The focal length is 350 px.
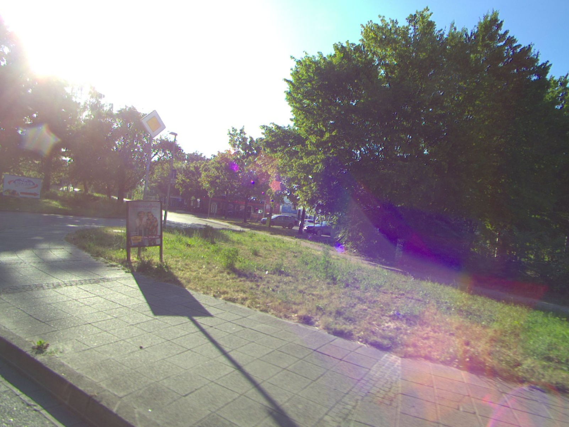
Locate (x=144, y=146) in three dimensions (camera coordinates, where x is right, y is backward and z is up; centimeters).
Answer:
(-1295, -3303, 597)

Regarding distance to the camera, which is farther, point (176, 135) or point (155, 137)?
point (176, 135)

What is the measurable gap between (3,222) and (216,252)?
10478mm

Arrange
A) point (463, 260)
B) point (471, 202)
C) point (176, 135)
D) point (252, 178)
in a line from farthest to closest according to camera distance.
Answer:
point (252, 178), point (176, 135), point (471, 202), point (463, 260)

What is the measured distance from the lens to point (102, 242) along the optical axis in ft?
29.2

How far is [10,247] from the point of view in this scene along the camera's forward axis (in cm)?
819

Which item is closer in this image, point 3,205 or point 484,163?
point 484,163

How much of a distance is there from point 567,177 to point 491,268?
1296 centimetres

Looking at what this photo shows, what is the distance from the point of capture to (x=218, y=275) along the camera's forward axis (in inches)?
268

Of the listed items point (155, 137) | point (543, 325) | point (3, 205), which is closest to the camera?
point (543, 325)

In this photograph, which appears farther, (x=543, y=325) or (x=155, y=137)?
(x=155, y=137)

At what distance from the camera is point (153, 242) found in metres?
7.16

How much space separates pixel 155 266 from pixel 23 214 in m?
17.0

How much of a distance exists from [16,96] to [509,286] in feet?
101

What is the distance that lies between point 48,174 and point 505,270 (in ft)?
135

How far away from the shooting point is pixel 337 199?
557 inches

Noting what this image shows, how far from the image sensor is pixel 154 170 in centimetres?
3385

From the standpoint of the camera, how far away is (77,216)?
22.8m

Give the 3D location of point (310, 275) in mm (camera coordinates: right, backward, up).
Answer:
(617, -8096, -1387)

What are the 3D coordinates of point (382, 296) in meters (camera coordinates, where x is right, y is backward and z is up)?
(1.88, -6.62, -1.53)

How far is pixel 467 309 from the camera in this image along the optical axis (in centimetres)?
587

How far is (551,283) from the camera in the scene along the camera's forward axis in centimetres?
1032

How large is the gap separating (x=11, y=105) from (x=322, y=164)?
2325 centimetres
